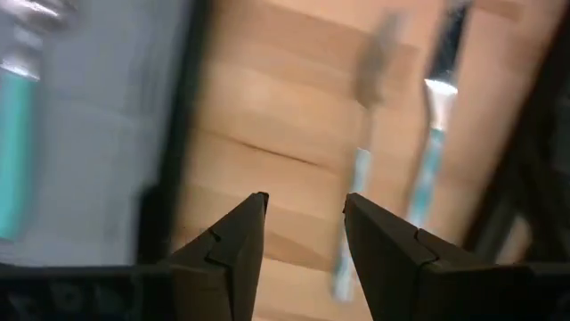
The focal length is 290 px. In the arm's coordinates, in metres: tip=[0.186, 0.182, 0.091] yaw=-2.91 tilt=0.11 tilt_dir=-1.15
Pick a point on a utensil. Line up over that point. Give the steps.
Utensil: at (377, 57)
Going straight down, the gripper lands at: (301, 151)
Gap right in the picture ~ 0.050 m
Gap up in the picture ~ 0.064 m
Picture right, in the arm's axes = (cos(yaw), sin(yaw)) = (cos(-2.91), sin(-2.91)) = (-0.973, -0.230)
Picture up, in the arm's axes = (-sin(yaw), cos(yaw)) = (0.230, -0.973)
Move = gap right * picture right + gap up * picture up = 0.050 * (-0.973, -0.230) + 0.064 * (0.230, -0.973) = (-0.034, -0.074) m
Target = tip + move = (0.186, 0.182) + (-0.034, -0.074) = (0.152, 0.108) m
Length of the move = sqrt((-0.034)**2 + (-0.074)**2) = 0.081 m
Lined up before the move (within 0.02 m)? 0.081 >= 0.02, so no
